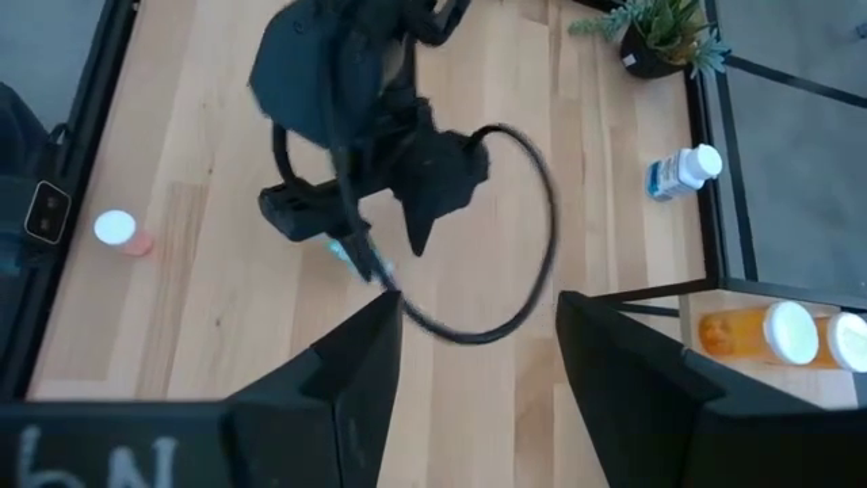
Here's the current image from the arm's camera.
Compared to the pinkish bottle, does the white cap @ column 790, row 326 lie to the left or the right in this wrist-camera image?
Answer: right
Tell me whether the white cap @ column 790, row 326 needs to go down or up in the image to reach the pinkish bottle.
Answer: up
